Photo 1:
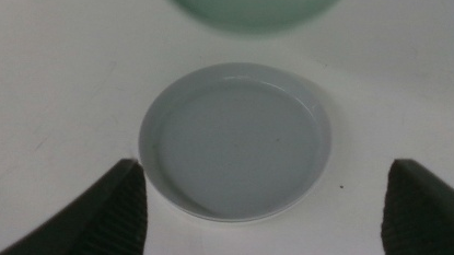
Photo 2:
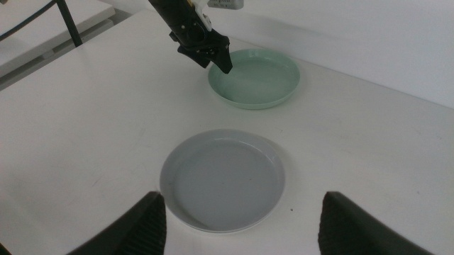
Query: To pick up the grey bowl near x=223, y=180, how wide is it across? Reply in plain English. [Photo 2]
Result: To fit around the grey bowl near x=223, y=180, the fingers should spread 18.5 cm.
